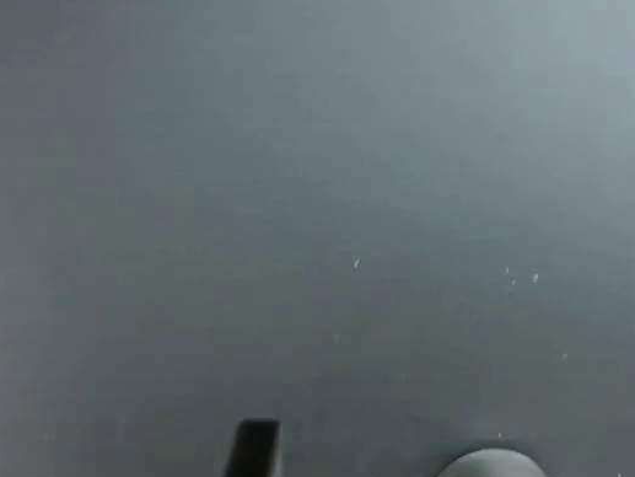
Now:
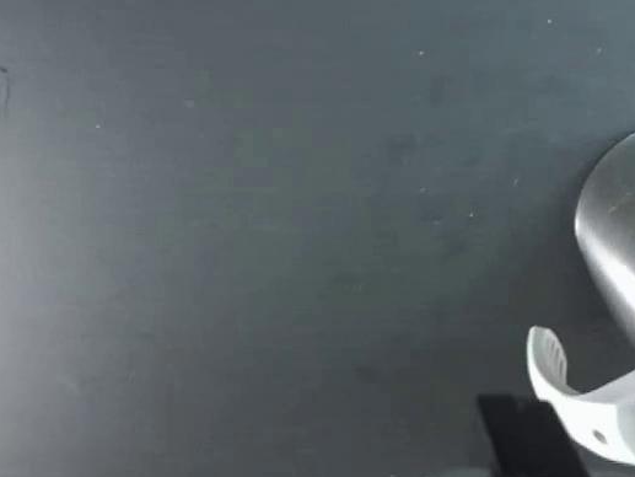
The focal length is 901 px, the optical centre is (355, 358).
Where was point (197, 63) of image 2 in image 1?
[133, 393]
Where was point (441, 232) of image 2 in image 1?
out of view
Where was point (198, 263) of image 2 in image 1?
out of view
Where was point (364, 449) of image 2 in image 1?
out of view
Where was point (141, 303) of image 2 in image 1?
out of view
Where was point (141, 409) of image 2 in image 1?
out of view
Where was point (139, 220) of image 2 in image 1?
out of view
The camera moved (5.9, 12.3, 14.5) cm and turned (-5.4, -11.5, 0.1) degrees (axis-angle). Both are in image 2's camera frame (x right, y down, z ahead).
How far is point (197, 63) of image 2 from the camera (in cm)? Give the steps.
Same point in image 1: (133, 393)
Lens distortion: small
With the camera's turn undone = (133, 393) rotated by (5.4, 11.5, -0.1) degrees = (318, 308)
Disparity in y = 308 - 63 = 245 px
Pixels from centre = 308 - 358 = -50 px
Depth = (focal length * move down - pixels from centre * move ahead) / disparity = (901 * 12.3 - (-50) * 14.5) / 245 = (11082.3 - (-725)) / 245 = 11807.3 / 245 = 48.2 cm
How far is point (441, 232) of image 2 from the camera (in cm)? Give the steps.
Same point in image 1: out of view, so can't triangulate
Estimated depth: about 50.0 cm
